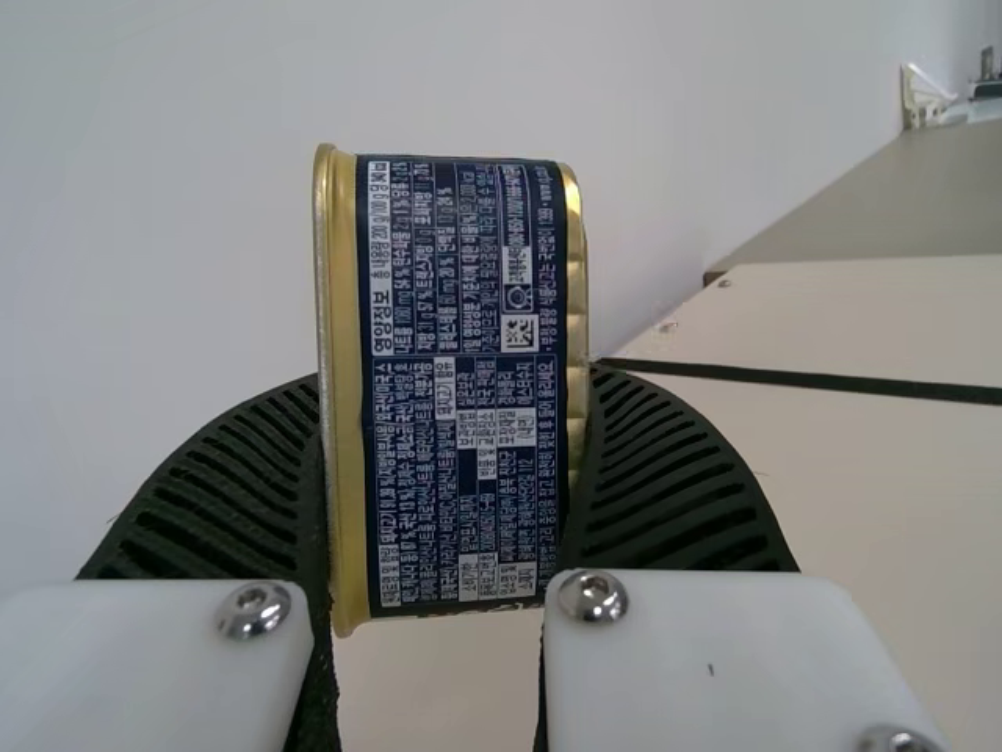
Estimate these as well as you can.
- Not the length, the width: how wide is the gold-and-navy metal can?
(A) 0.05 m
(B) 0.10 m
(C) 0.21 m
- A
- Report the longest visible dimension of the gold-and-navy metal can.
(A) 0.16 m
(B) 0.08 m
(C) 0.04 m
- B
